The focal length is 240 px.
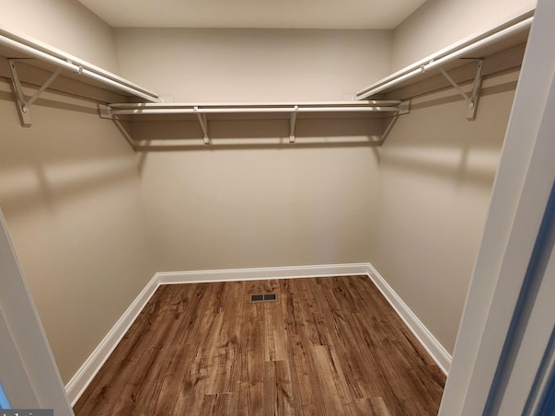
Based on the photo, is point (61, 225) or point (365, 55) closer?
point (61, 225)

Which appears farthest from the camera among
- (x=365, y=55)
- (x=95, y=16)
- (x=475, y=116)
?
(x=365, y=55)

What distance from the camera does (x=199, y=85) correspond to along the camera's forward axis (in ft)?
6.63

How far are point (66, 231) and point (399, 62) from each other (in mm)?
2627

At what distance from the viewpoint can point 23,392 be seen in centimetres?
51

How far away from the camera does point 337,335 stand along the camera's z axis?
69.3 inches

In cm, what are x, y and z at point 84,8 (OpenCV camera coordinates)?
(-127, -131, 159)

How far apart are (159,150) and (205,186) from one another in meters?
0.50

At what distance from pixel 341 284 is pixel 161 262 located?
1825 millimetres

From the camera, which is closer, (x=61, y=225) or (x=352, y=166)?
(x=61, y=225)

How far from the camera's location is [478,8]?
1.25 meters

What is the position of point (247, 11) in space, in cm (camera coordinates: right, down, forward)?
(-21, -138, 170)

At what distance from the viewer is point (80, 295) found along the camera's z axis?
1.42 metres

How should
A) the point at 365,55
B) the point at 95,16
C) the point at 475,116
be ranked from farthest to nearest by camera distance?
the point at 365,55 > the point at 95,16 > the point at 475,116

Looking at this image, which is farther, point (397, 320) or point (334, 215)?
point (334, 215)

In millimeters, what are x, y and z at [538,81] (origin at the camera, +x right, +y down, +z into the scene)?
(381, -184, 353)

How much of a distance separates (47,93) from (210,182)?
1.19 meters

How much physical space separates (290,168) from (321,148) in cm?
34

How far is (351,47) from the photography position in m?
2.04

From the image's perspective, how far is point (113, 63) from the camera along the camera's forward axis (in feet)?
6.21

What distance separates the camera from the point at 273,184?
2.28m

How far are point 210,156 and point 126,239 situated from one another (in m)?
0.98

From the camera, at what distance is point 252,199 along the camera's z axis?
90.7 inches
